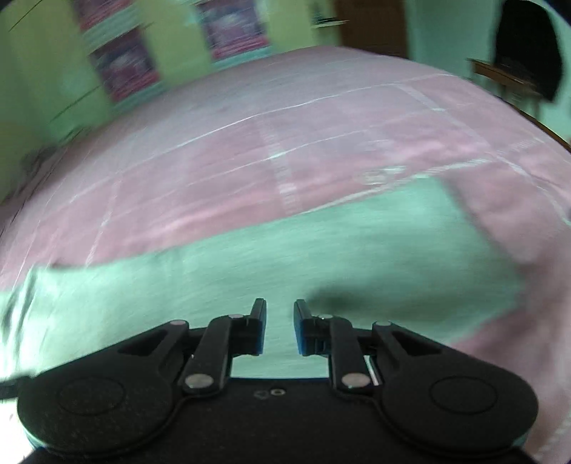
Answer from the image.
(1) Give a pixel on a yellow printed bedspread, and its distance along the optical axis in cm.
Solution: Not in view
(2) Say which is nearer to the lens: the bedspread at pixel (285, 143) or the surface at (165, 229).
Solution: The surface at (165, 229)
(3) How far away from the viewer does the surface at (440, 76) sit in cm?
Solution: 46.3 cm
